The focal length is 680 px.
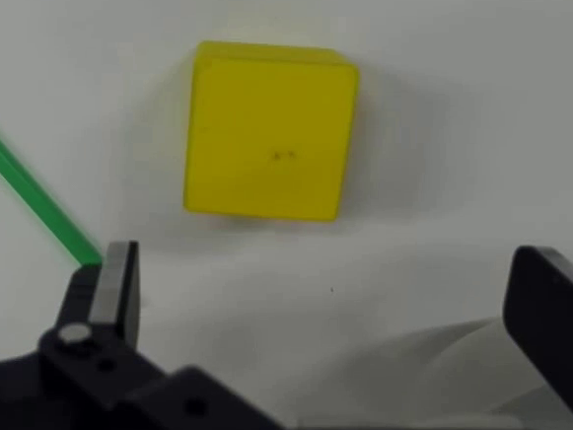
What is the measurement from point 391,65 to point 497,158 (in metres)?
0.055

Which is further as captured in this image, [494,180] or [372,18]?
[494,180]

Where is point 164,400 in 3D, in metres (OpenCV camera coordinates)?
(-0.017, 0.025, 0.091)

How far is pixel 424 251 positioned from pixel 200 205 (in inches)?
4.10

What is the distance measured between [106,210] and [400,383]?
5.67 inches

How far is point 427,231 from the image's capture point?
0.276m

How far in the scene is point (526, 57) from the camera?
10.10 inches

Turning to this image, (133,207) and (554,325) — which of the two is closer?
(554,325)

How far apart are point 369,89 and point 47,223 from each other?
0.439ft

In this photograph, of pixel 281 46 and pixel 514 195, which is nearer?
pixel 281 46

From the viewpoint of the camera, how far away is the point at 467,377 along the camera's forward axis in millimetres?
283

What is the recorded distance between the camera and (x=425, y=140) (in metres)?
0.264

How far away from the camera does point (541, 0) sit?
9.86 inches

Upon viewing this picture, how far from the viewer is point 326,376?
0.294 metres

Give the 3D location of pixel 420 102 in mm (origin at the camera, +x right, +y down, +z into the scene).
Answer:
(49, -42, 258)

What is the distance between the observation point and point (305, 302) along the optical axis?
282mm

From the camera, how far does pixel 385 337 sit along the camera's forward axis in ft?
0.952

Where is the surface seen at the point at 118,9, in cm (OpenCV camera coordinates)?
(-6.0, -7.5, 23.6)

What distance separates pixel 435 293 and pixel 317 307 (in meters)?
0.048

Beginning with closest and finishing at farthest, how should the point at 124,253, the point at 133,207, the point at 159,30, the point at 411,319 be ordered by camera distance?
1. the point at 124,253
2. the point at 159,30
3. the point at 133,207
4. the point at 411,319

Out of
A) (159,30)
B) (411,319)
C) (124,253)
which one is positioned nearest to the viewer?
(124,253)

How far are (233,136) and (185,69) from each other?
53 millimetres

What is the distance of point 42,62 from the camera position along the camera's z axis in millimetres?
240
